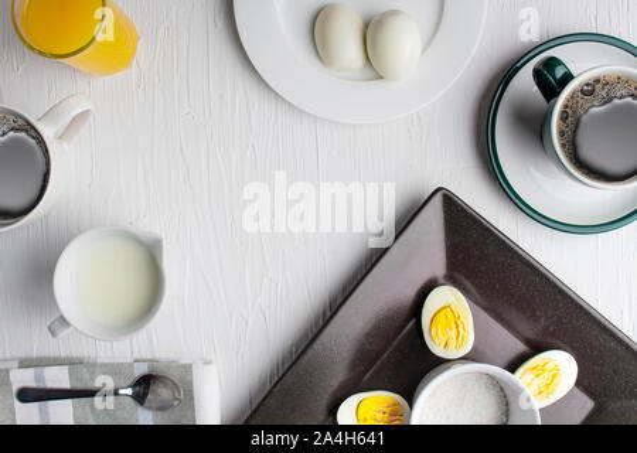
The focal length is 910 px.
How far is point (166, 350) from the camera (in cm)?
72.3
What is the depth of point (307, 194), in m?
0.72
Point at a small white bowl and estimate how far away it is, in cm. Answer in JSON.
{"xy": [504, 378], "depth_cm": 65.7}
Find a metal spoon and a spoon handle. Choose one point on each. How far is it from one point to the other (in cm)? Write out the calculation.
Metal spoon: pixel (138, 391), depth ≈ 71.0 cm
Spoon handle: pixel (54, 394), depth ≈ 70.8 cm
Gap across the image ≈ 6.5 cm
Depth gap = 71.0 − 70.8 = 0.2 cm
Straight-line distance = √(gap across the image² + depth gap²) = √(6.5² + 0.2²) = 6.5 cm
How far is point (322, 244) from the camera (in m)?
0.72
